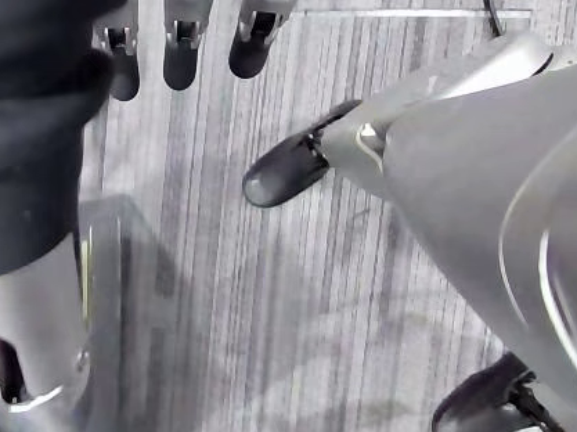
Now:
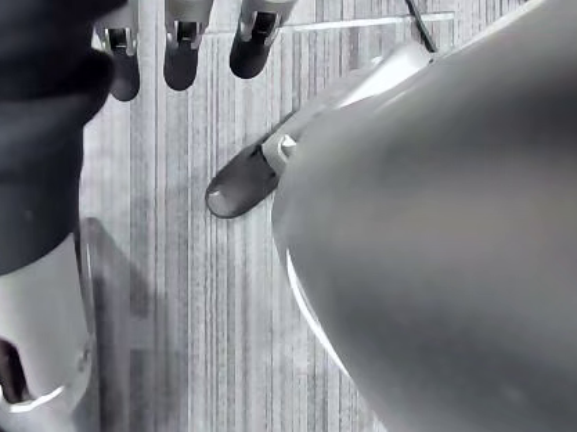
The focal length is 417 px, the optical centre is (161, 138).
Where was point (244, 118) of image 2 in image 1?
[291, 104]
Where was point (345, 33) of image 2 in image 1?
[411, 23]
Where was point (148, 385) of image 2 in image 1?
[167, 363]
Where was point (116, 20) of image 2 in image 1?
on the gripper
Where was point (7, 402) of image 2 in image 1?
on the gripper
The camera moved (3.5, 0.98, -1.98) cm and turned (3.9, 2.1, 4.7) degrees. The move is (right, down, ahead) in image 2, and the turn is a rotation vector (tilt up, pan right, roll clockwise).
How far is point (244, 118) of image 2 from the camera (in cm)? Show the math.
Same point in image 1: (291, 104)
Lens distortion: small
Corrected for the turn = (291, 104) rotated by (-3.9, -2.1, -4.7) degrees = (272, 123)
Disparity in x = 272 - 244 = 28 px
Pixels from centre = 272 - 161 = 111 px
Depth = (focal length × move right - pixels from centre × move ahead) / disparity = (417 × 3.5 - 111 × (-1.98)) / 28 = (1459.5 - (-219.78)) / 28 = 1679.28 / 28 = 60.0 cm
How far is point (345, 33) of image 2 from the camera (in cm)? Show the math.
Same point in image 1: (411, 23)
Lens distortion: small
Corrected for the turn = (411, 23) rotated by (-3.9, -2.1, -4.7) degrees = (378, 36)
Disparity in x = 378 - 345 = 33 px
Pixels from centre = 378 - 161 = 217 px
Depth = (focal length × move right - pixels from centre × move ahead) / disparity = (417 × 3.5 - 217 × (-1.98)) / 33 = (1459.5 - (-429.66)) / 33 = 1889.16 / 33 = 57.2 cm
